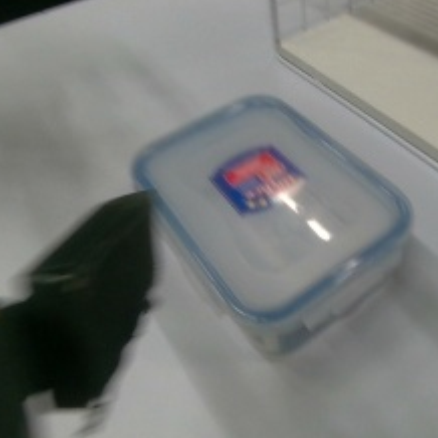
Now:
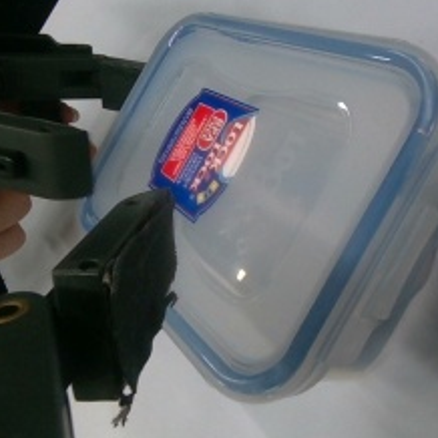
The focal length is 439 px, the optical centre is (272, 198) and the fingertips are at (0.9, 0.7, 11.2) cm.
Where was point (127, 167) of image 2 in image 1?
[191, 158]
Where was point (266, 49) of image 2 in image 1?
[320, 149]
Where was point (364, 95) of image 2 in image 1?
[370, 205]
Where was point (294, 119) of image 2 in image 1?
[327, 195]
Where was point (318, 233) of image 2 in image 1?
[319, 259]
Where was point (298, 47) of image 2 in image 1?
[341, 160]
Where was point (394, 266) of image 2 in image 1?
[349, 294]
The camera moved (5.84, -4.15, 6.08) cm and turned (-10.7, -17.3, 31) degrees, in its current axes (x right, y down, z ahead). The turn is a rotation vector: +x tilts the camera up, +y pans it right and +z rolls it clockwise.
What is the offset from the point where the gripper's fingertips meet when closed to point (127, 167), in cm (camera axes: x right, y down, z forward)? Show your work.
Same point in image 1: (191, 158)
Lens distortion: small
With the camera's turn undone = (191, 158) rotated by (10.7, 17.3, -31) degrees = (287, 91)
Parallax in x = 287 - 127 = 160 px
Pixels from centre = 287 - 272 = 15 px
Depth = (focal length * move right - pixels from centre * move ahead) / parallax = (439 * 5.84 - 15 * 6.08) / 160 = (2563.76 - 91.2) / 160 = 2472.56 / 160 = 15.5 cm
Right of the camera = (x - centre x) * depth / focal length = (127 - 272) * 15.5 / 439 = -5.1 cm
Down from the camera = (y - centre y) * depth / focal length = (167 - 198) * 15.5 / 439 = -1.1 cm
Offset = (right, down, depth) - fingertips = (-5.1, -1.1, 15.5) - (0.9, 0.7, 11.2) = (-6.0, -1.8, 4.3) cm
Would closing now pinch that exact spot? no
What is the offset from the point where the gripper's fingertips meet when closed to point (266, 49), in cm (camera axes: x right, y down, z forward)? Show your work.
Same point in image 1: (320, 149)
Lens distortion: small
With the camera's turn undone = (320, 149) rotated by (10.7, 17.3, -31) degrees = (401, 2)
Parallax in x = 401 - 266 = 135 px
Pixels from centre = 401 - 272 = 129 px
Depth = (focal length * move right - pixels from centre * move ahead) / parallax = (439 * 5.84 - 129 * 6.08) / 135 = (2563.76 - 784.32) / 135 = 1779.44 / 135 = 13.2 cm
Right of the camera = (x - centre x) * depth / focal length = (266 - 272) * 13.2 / 439 = -0.2 cm
Down from the camera = (y - centre y) * depth / focal length = (49 - 198) * 13.2 / 439 = -4.5 cm
Offset = (right, down, depth) - fingertips = (-0.2, -4.5, 13.2) - (0.9, 0.7, 11.2) = (-1.1, -5.2, 2.0) cm
Would closing now pinch that exact spot? no
